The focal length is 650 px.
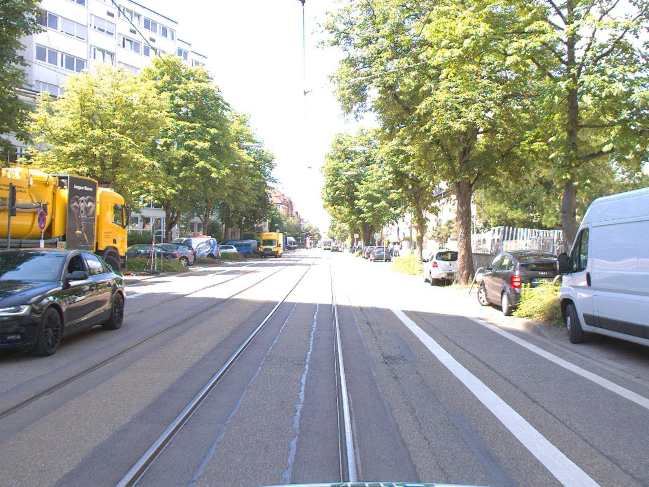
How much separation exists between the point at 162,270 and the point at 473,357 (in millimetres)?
28008

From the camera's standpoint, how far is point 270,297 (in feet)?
64.3

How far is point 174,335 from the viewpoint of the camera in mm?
11194

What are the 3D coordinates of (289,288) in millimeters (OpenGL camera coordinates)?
(-1265, -1554, -23656)

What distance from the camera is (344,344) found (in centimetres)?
1045

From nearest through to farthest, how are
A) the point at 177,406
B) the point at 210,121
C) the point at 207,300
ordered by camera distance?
the point at 177,406 < the point at 207,300 < the point at 210,121

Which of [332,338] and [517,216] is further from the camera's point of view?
[517,216]

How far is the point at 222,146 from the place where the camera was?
148 feet

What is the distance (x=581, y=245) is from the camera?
36.0ft

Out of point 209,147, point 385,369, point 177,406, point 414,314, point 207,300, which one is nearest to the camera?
point 177,406

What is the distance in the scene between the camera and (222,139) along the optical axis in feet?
150

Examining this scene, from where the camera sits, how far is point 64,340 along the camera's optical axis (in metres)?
9.41

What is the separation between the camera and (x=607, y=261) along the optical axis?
998cm

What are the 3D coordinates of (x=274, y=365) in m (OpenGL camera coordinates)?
(-0.65, -1.50, -8.53)

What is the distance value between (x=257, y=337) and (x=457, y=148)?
15092mm

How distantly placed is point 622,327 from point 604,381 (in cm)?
173

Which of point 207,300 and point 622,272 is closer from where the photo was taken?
point 622,272

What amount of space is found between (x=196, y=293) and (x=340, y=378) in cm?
1356

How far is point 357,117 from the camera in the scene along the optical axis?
27003 mm

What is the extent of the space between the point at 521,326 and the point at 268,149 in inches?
2369

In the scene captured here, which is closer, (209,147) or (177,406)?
(177,406)

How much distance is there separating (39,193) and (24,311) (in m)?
15.0

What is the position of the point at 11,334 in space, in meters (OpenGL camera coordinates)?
(-4.17, -1.15, -8.90)
